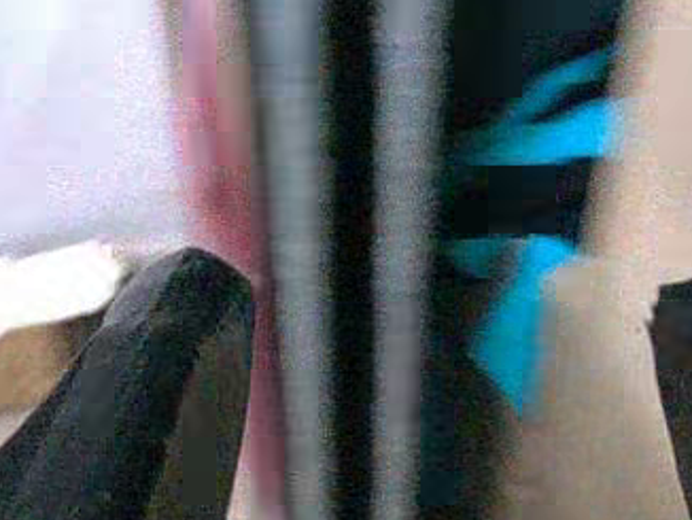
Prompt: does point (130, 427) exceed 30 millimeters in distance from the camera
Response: yes

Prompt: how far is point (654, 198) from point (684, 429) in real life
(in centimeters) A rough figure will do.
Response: 30

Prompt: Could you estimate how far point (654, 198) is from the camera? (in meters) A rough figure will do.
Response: 0.38

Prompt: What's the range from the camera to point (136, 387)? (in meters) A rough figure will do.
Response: 0.07

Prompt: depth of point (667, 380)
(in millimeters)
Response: 102

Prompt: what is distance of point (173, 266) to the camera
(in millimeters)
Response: 92

